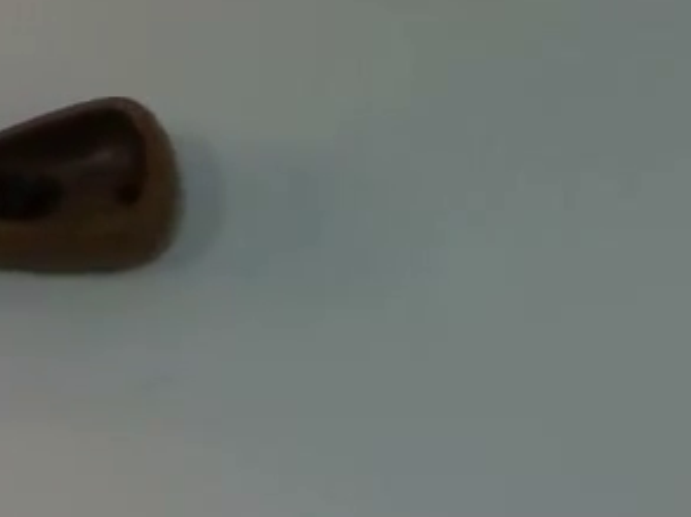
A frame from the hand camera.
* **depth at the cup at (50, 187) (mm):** 559
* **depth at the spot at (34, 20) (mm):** 646
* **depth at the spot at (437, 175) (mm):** 552
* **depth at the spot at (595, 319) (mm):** 493
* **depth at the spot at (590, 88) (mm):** 577
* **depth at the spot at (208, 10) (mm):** 637
